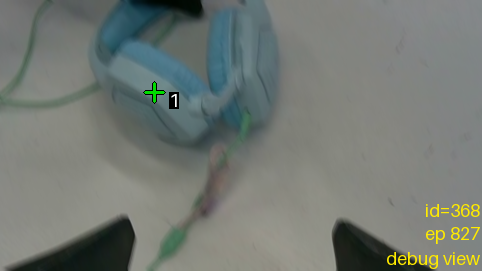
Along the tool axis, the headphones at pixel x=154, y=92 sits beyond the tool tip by 6.6 in.
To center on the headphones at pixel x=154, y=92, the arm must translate left.
